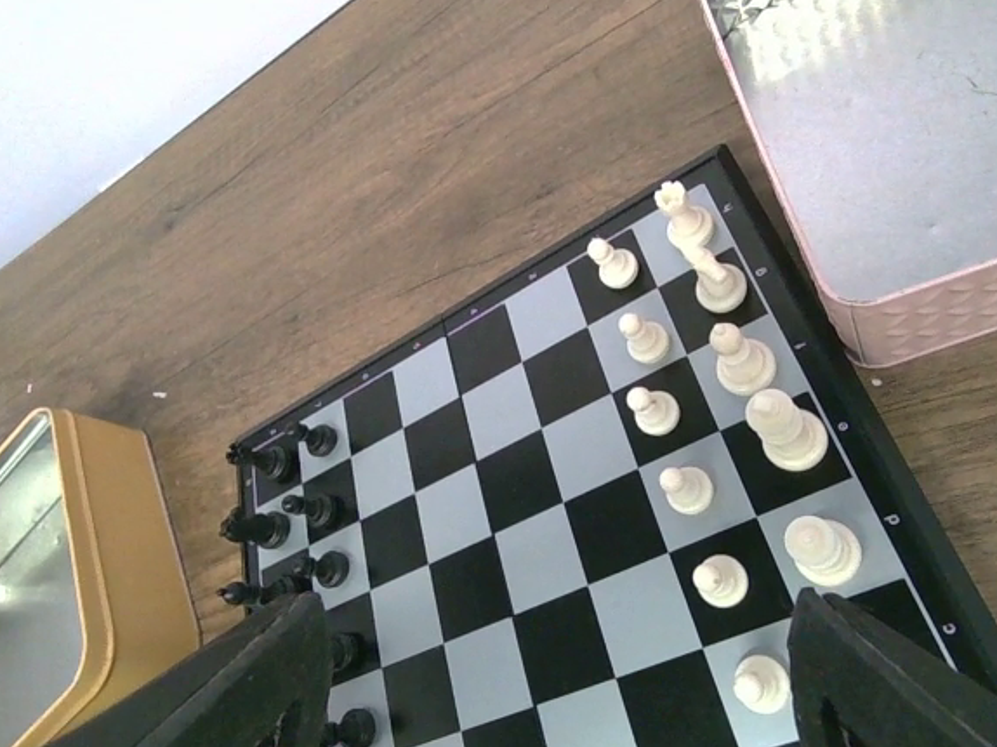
### Which way and how far, on each of its three axes, should the hand travel to reach the board near (553, 666)? Use mm.
1 left; 114 down; 101 forward

### Whether the black pawn near (320, 436) is to the gripper's right.
No

### What's the approach distance from the fingertips to the black pawn near (320, 436)? Use mm. Leave out the unit.
205

